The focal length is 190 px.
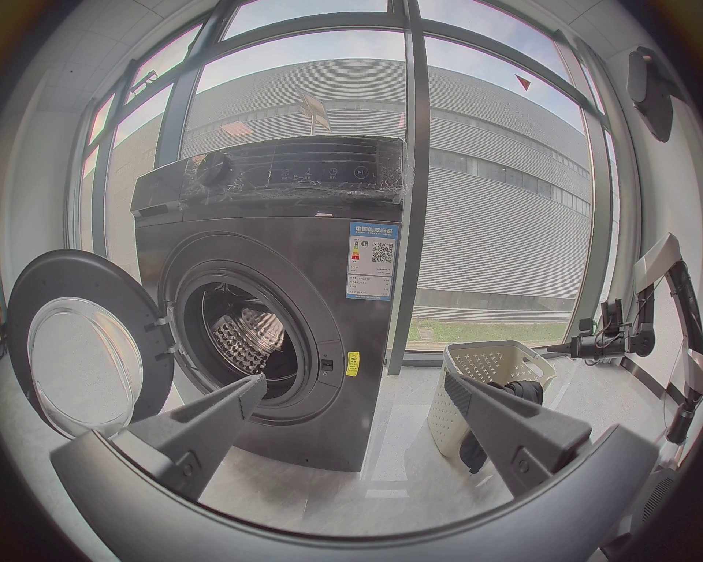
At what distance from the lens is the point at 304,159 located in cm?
23.1

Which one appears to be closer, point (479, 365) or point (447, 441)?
point (447, 441)

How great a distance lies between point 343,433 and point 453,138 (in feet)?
4.03

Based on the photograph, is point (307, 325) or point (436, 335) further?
point (436, 335)

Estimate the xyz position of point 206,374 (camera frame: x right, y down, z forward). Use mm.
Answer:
(-360, 235, 375)

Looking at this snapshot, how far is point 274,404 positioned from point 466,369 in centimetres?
64.6

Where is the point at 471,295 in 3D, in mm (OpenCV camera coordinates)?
(684, 83, 971)

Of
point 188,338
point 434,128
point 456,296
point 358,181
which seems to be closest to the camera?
point 358,181

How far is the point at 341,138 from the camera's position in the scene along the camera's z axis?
223mm

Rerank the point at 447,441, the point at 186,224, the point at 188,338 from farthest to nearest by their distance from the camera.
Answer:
1. the point at 447,441
2. the point at 188,338
3. the point at 186,224

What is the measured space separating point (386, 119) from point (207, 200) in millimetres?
952

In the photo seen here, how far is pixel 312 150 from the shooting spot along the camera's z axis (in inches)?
9.00

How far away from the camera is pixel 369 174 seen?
0.741ft

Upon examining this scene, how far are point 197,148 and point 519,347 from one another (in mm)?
1972

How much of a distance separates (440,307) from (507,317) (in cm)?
49.8

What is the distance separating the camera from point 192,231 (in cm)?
27.4

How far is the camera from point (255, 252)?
284 millimetres

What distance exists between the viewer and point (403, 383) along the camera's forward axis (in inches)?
36.00

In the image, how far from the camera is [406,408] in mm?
756

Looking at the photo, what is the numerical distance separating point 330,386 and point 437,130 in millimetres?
1106

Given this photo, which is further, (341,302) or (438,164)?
(438,164)

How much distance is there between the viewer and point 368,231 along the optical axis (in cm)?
25.3

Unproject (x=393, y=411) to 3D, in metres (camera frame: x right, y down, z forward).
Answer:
(0.193, 0.595, 0.745)
